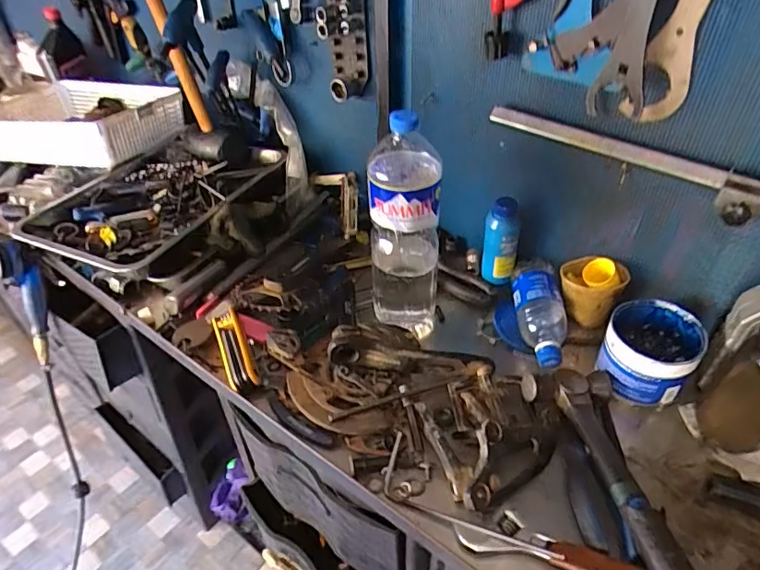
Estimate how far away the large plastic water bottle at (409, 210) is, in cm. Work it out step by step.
Edges: (407, 109), (396, 326)
True span ≈ 27.8 cm
Span in pixels = √((407 - 396)² + (326 - 109)²) = 217 px
Focal length ≈ 520 px
Depth = focal length × true span / span in pixels = 520 × 27.8 / 217 = 66.6 cm
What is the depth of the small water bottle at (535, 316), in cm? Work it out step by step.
Edges: (529, 267), (554, 368)
True span ≈ 14.2 cm
Span in pixels = √((554 - 529)² + (368 - 267)²) = 104 px
Depth = focal length × true span / span in pixels = 520 × 14.2 / 104 = 71.0 cm
